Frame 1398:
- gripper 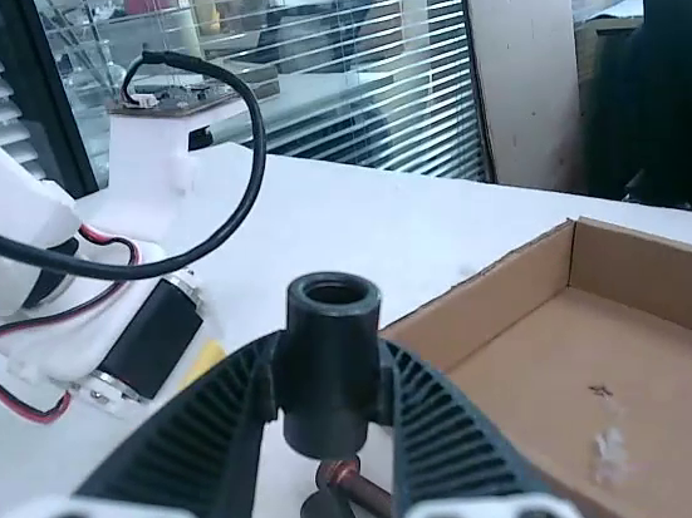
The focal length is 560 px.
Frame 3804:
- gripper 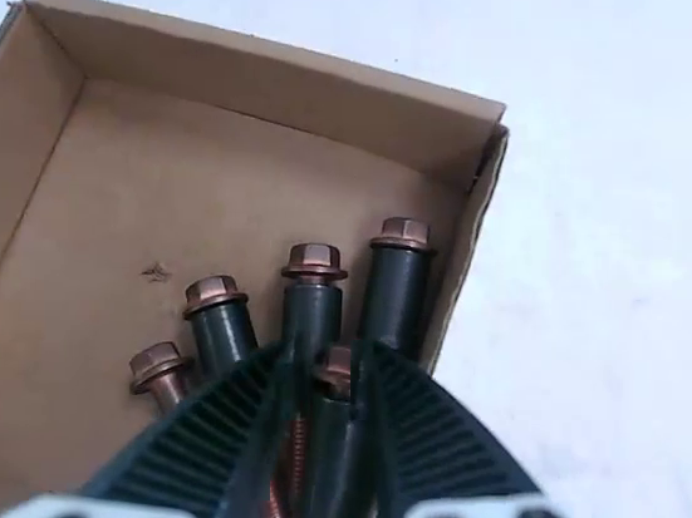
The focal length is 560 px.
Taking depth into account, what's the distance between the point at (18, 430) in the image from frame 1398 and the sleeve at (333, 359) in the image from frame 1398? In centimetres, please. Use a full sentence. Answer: Between the point at (18, 430) in the image from frame 1398 and the sleeve at (333, 359) in the image from frame 1398, the distance is 23 cm.
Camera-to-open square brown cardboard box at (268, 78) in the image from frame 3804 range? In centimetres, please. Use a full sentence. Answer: The z-distance from the camera to the open square brown cardboard box at (268, 78) in the image from frame 3804 is 17 cm.
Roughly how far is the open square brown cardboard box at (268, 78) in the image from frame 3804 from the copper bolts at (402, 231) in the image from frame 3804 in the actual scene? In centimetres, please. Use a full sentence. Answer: The open square brown cardboard box at (268, 78) in the image from frame 3804 and the copper bolts at (402, 231) in the image from frame 3804 are 6 cm apart.
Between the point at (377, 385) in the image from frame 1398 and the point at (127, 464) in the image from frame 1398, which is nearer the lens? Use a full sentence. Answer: Depth-wise, of the point at (127, 464) in the image from frame 1398 and the point at (377, 385) in the image from frame 1398, the nearer is the point at (127, 464) in the image from frame 1398.
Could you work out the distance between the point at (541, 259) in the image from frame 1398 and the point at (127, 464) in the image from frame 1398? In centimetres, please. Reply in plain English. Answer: Straight-line distance, the point at (541, 259) in the image from frame 1398 to the point at (127, 464) in the image from frame 1398: 26 cm.
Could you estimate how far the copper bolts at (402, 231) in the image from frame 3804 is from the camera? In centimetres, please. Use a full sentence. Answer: Relative to the camera, the copper bolts at (402, 231) in the image from frame 3804 sits at a depth of 16 cm.
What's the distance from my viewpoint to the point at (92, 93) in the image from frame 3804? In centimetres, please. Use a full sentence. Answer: The z-distance from the camera to the point at (92, 93) in the image from frame 3804 is 21 cm.
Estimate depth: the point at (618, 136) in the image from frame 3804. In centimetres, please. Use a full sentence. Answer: Looking through the camera, the point at (618, 136) in the image from frame 3804 is about 18 cm away.
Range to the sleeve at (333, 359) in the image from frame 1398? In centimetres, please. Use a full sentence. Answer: The camera sees the sleeve at (333, 359) in the image from frame 1398 at a depth of 11 cm.
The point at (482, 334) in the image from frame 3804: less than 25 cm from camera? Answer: yes
